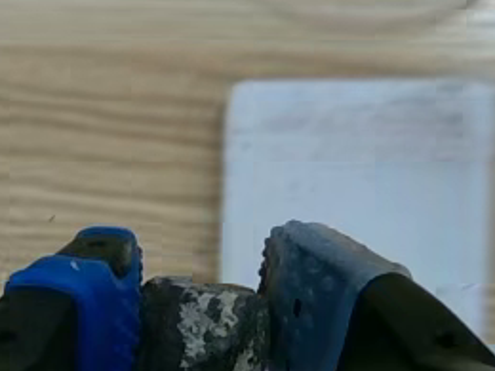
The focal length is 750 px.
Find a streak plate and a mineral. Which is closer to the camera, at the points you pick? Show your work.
Streak plate: pixel (358, 158), depth ≈ 17.2 cm
Mineral: pixel (195, 349), depth ≈ 12.6 cm
Comparison: 12.6 < 17.2
Closer to the camera: mineral
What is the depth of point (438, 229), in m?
0.168
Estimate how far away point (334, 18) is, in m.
0.186
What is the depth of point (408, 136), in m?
0.169
